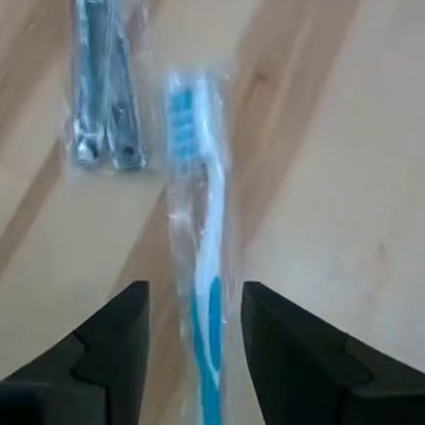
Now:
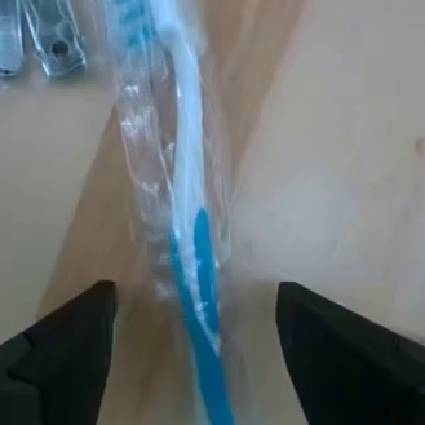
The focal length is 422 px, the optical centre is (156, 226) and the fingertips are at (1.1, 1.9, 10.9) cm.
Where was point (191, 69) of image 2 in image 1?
[221, 181]
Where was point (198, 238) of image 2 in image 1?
[212, 297]
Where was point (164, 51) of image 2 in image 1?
[202, 165]
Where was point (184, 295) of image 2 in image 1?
[198, 337]
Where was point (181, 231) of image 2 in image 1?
[201, 291]
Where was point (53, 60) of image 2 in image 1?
[122, 158]
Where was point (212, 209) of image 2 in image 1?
[224, 277]
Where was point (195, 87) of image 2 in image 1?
[222, 193]
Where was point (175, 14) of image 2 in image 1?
[212, 143]
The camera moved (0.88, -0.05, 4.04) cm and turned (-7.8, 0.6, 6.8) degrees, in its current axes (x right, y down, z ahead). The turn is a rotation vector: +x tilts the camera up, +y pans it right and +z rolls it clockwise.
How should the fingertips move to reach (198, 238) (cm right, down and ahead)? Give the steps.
Same point in image 1: (212, 297)
Lens distortion: small, but the parallax is too slight for a reliable depth
Estimated depth ≈ 10.5 cm
Right of the camera = (x − centre x) × depth ÷ focal length = (198 − 156) × 10.5 ÷ 422 = 1.0 cm
Down from the camera = (y − centre y) × depth ÷ focal length = (238 − 226) × 10.5 ÷ 422 = 0.3 cm
From the fingertips = (right, down, depth) − fingertips = (1.0, 0.3, 10.5) − (1.1, 1.9, 10.9) = (-0.1, -1.6, -0.4) cm
Would closing now pinch that exact spot? maybe
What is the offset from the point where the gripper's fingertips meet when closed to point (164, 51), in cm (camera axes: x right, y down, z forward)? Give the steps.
Same point in image 1: (202, 165)
Lens distortion: small
Corrected for the turn = (202, 165) rotated by (7.8, -0.6, -6.8) degrees = (188, 100)
Parallax in y = 100 − 51 = 49 px
Pixels from centre = 100 − 226 = -126 px
Depth = (focal length × move down − pixels from centre × move ahead) ÷ parallax = (422 × (-0.05) − (-126) × 4.04) ÷ 49 = (-21.1 − (-509.04)) ÷ 49 = 487.94 ÷ 49 = 10.0 cm
Right of the camera = (x − centre x) × depth ÷ focal length = (164 − 156) × 10.0 ÷ 422 = 0.2 cm
Down from the camera = (y − centre y) × depth ÷ focal length = (51 − 226) × 10.0 ÷ 422 = -4.1 cm
From the fingertips = (right, down, depth) − fingertips = (0.2, -4.1, 10.0) − (1.1, 1.9, 10.9) = (-0.9, -6.0, -0.9) cm
Would closing now pinch that exact spot? no
